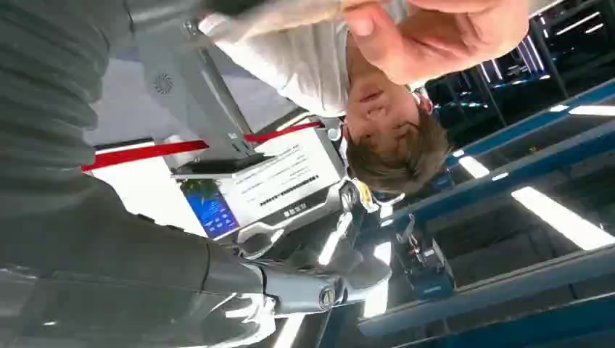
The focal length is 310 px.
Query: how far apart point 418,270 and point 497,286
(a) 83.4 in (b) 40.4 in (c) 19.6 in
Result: c
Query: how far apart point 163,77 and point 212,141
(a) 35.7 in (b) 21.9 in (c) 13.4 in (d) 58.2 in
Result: c
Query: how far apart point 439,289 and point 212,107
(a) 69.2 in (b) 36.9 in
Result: a
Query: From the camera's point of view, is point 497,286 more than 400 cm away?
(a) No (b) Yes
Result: a
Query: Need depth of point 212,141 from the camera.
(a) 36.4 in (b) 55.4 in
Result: b
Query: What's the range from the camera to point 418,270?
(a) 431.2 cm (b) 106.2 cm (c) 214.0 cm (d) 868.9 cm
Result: c
